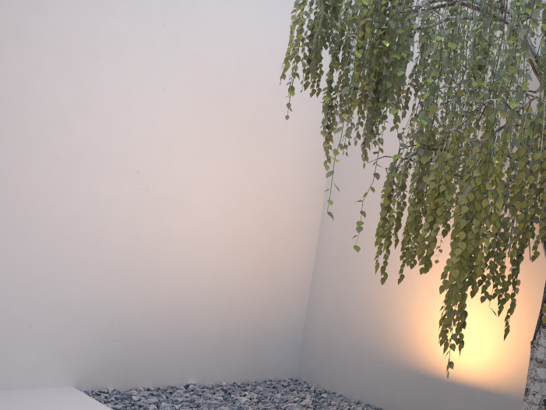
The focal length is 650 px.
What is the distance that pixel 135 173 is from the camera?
163 inches

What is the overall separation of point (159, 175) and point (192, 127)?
14.2 inches

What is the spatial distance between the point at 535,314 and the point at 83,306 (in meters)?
2.47

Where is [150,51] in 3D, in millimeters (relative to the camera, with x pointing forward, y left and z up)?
(4165, 678, 874)

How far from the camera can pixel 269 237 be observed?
4636 mm

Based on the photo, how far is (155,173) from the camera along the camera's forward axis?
4199 millimetres

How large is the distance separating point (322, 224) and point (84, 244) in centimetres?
158

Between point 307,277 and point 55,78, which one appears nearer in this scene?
point 55,78

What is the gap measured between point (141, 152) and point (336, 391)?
6.41 feet

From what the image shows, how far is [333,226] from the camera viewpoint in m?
4.72

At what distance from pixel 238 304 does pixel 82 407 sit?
1227 mm

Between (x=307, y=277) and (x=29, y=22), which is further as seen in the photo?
(x=307, y=277)

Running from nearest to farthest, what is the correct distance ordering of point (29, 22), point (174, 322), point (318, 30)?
point (318, 30)
point (29, 22)
point (174, 322)

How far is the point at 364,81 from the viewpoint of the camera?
2.36m

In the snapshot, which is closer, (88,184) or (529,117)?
(529,117)

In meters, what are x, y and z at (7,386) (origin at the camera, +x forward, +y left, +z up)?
(3.83, 1.29, -0.94)

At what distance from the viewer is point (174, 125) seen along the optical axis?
4.25m

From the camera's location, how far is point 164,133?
13.8 ft

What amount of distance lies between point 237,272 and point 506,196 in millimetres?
3016

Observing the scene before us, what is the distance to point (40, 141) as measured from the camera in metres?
3.88

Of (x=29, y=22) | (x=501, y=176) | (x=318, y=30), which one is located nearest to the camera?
(x=501, y=176)

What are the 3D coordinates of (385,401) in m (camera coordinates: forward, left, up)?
(4.02, -0.70, -1.22)

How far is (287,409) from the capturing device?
3.88 metres
